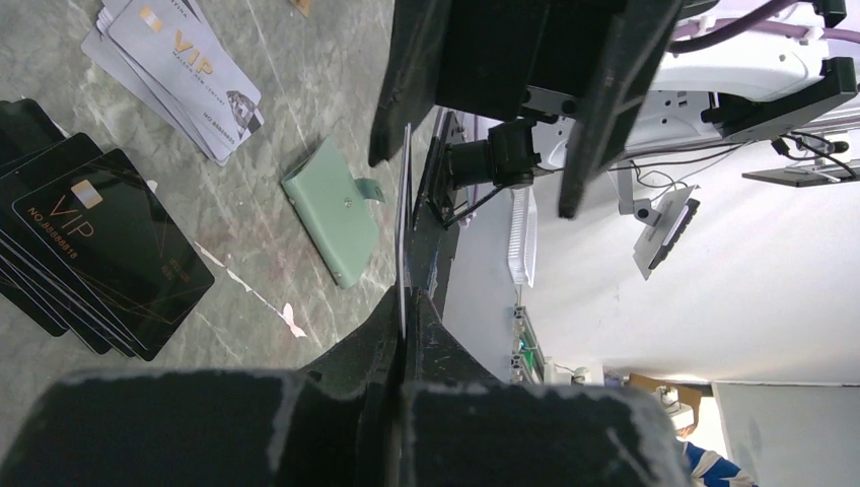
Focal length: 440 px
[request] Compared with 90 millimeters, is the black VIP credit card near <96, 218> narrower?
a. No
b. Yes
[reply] b
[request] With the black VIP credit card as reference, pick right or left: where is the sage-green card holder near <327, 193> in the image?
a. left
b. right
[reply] b
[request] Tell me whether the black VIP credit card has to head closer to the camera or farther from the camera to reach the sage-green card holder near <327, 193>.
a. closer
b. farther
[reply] b
